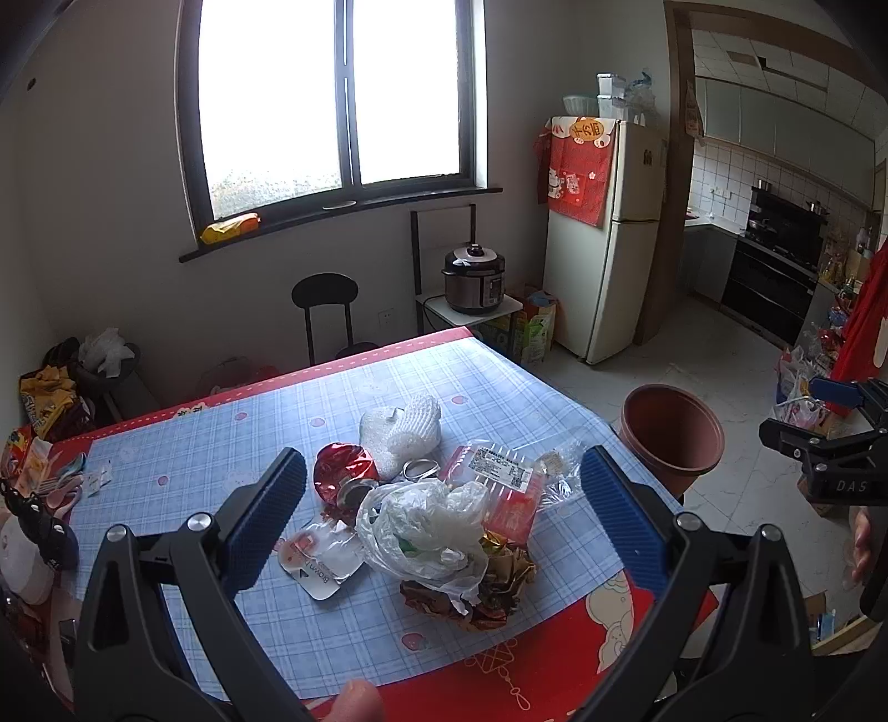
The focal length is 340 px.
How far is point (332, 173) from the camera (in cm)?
134.3
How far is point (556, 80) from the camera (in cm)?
144.9
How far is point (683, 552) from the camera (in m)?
0.056
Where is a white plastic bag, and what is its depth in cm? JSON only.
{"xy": [423, 535], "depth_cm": 31.8}
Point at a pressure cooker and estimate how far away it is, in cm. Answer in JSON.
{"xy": [473, 271], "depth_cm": 140.2}
